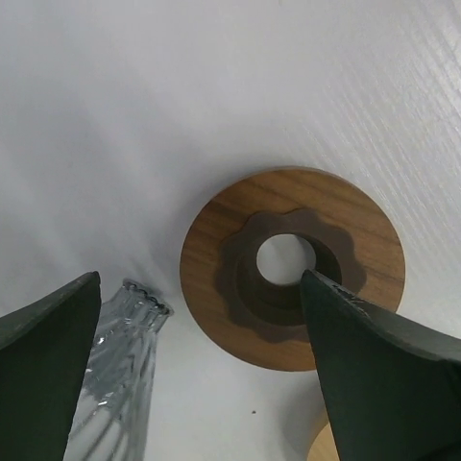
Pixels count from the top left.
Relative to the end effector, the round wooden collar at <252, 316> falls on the right.
